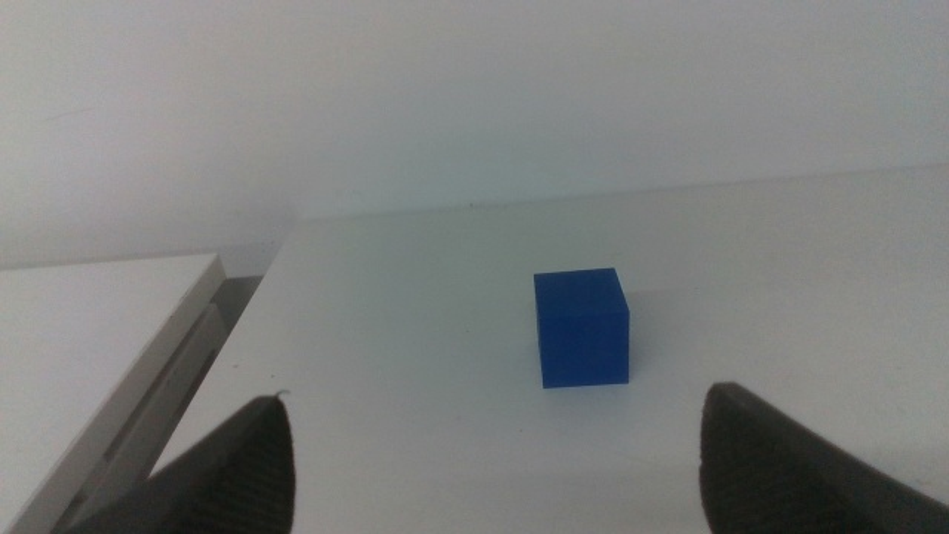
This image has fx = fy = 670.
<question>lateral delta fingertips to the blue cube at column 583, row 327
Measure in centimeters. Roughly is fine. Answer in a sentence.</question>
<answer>I need to move sideways to line up with the blue cube at column 583, row 327, and the move is 6cm to the right.</answer>
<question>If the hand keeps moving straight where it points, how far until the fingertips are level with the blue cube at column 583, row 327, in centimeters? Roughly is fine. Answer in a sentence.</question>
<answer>Depth-wise, along the approach, the blue cube at column 583, row 327 lies in front of the fingers by 23cm.</answer>
